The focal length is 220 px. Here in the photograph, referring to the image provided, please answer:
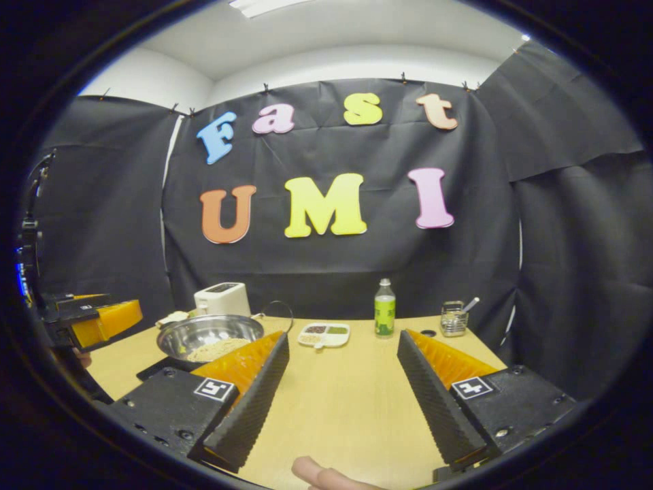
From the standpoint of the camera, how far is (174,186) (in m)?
0.889

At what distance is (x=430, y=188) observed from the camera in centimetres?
84.0

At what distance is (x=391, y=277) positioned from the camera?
875mm

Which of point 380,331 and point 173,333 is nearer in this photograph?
point 173,333

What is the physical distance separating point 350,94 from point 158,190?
3.816 ft

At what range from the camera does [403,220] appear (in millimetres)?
869

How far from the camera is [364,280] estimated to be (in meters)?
0.894

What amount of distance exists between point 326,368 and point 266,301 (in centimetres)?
56.7

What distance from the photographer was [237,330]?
0.531 m

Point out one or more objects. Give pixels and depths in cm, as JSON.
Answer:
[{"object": "pot", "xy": [209, 334], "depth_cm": 50.8}]

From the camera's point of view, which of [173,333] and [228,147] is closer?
[173,333]

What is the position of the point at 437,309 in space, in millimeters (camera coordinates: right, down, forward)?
(484, 324, 834)

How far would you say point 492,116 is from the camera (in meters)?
0.694

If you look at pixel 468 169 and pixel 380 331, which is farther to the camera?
pixel 468 169

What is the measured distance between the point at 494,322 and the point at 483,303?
15.1 centimetres

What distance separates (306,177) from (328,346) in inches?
31.44

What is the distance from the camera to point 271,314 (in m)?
0.954

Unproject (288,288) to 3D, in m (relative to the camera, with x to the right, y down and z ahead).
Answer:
(-0.169, 0.216, 0.942)
